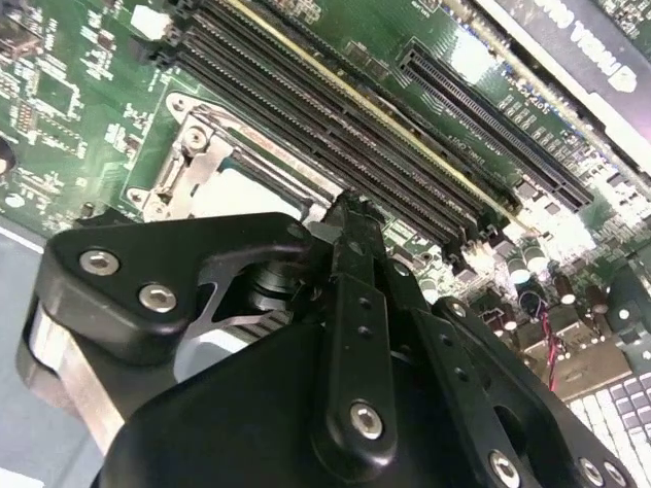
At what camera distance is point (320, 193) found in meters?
0.174

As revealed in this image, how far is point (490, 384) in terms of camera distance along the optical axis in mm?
98

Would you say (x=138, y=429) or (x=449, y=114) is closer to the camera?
(x=138, y=429)

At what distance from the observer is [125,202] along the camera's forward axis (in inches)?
7.73

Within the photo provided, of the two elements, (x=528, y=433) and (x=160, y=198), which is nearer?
(x=528, y=433)

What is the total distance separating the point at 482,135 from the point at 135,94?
0.133 metres

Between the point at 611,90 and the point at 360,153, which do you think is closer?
the point at 611,90

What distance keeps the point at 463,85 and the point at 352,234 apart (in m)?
0.060

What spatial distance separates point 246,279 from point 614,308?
0.172 m

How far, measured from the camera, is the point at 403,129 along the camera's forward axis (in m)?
0.153

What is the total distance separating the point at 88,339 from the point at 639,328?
7.83 inches

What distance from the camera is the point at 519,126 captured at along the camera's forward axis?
14.7 cm

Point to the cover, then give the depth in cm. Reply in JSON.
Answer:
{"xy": [198, 162], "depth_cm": 16.7}

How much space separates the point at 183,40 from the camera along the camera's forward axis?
138 mm

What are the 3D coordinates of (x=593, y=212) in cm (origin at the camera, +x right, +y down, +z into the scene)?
(10.9, -1.3, 16.4)

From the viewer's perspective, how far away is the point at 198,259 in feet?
0.273

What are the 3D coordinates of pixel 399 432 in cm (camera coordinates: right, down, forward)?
(1.3, 3.3, 7.1)

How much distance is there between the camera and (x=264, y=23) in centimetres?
13.4
